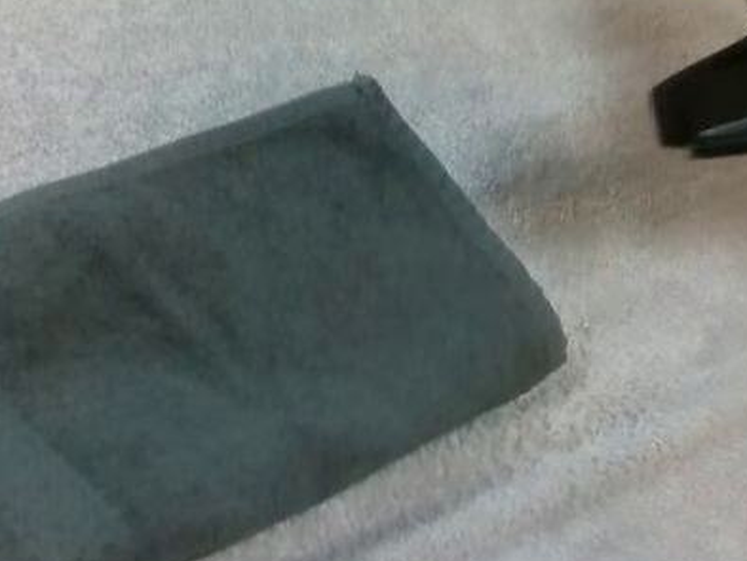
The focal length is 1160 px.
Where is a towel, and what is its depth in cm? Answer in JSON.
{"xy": [206, 377], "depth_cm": 41.6}
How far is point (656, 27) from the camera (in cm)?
64.4
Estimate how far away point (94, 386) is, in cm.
39.6
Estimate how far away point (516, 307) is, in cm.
50.4
